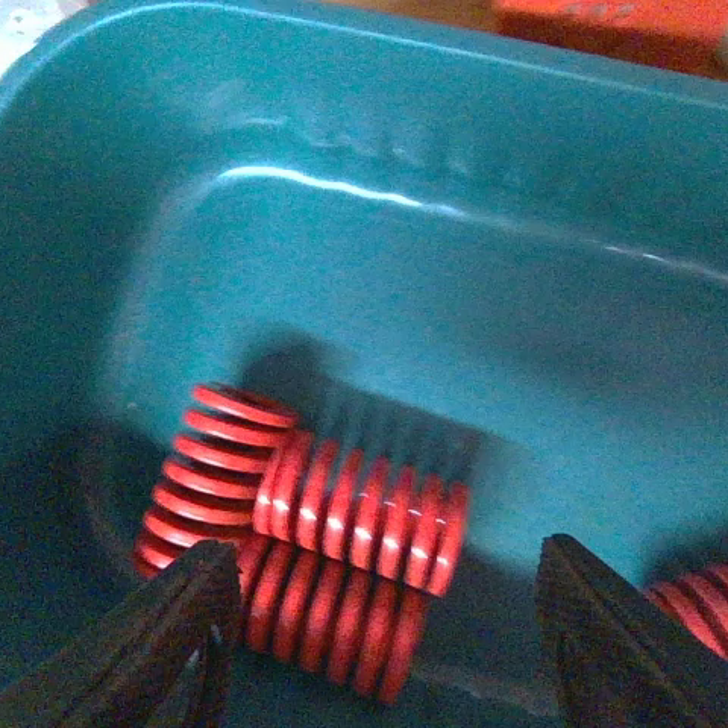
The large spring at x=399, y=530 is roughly 28 mm across.
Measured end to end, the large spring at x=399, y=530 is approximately 52 mm.
